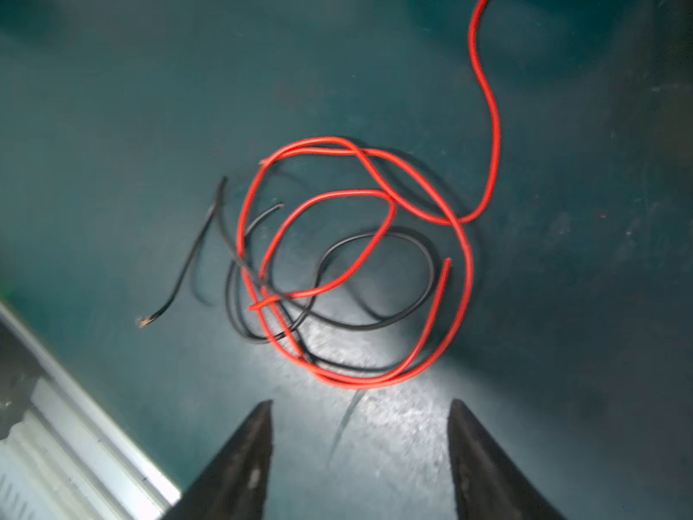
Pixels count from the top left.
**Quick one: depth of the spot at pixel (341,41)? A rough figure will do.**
7 in

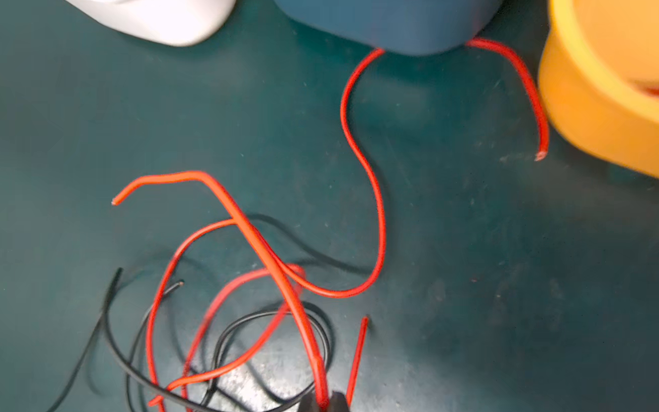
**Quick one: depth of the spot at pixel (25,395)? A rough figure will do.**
9 in

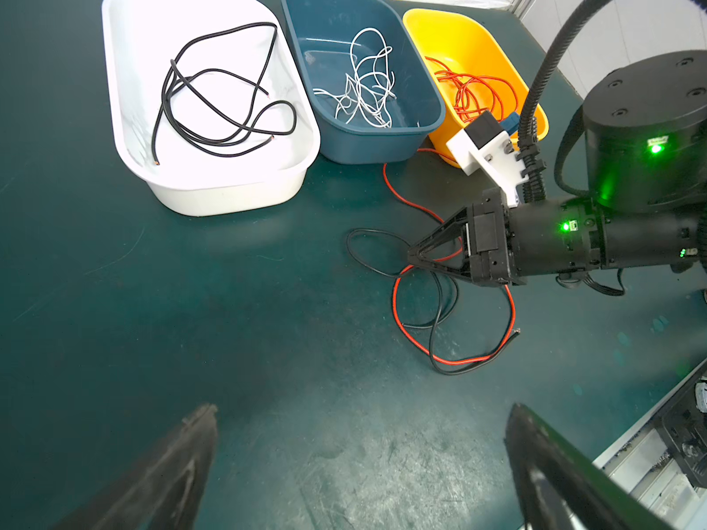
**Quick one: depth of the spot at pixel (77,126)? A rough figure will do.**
12 in

